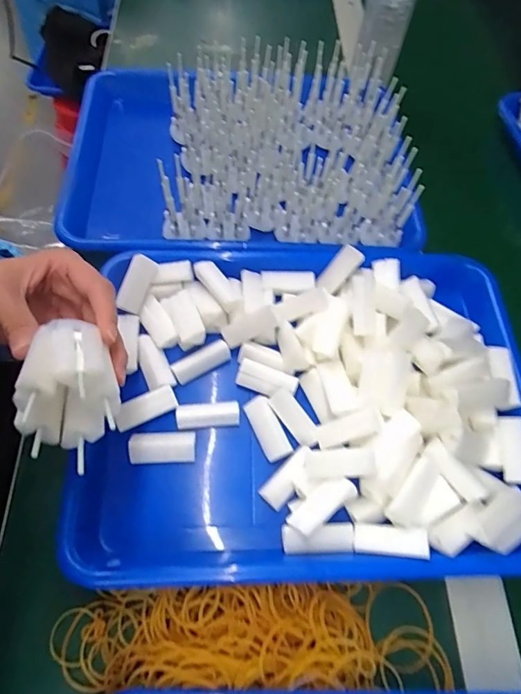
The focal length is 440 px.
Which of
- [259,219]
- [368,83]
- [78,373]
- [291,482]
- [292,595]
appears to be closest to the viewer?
[78,373]

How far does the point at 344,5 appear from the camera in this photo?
62.0cm

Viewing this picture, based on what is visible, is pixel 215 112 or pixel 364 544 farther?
pixel 215 112

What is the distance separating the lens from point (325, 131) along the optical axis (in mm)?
466

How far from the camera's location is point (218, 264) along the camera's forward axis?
0.372 m

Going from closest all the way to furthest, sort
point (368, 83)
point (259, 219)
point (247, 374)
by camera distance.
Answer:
point (247, 374) < point (259, 219) < point (368, 83)

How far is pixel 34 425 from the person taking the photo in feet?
0.688

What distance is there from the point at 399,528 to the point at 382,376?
0.333ft

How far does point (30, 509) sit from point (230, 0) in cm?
72.2

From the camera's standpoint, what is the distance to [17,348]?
23.8 centimetres

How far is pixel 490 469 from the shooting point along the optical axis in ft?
1.048

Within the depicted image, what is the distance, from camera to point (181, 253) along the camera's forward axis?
37.5 cm

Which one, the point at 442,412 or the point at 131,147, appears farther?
the point at 131,147

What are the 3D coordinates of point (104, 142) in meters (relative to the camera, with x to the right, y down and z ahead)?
(-0.172, -0.225, 0.489)

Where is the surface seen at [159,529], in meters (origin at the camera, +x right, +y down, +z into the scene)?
(-0.068, 0.123, 0.298)

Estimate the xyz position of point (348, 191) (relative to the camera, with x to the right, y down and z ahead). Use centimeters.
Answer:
(8.7, -15.4, 44.0)

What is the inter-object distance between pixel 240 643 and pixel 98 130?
495 mm

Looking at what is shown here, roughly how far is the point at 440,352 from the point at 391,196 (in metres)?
0.181

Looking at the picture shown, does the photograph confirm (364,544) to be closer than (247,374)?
Yes

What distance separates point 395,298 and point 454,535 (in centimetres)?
17.0

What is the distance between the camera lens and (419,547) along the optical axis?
0.277 metres

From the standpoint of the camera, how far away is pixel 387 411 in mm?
309

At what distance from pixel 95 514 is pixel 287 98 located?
1.365ft
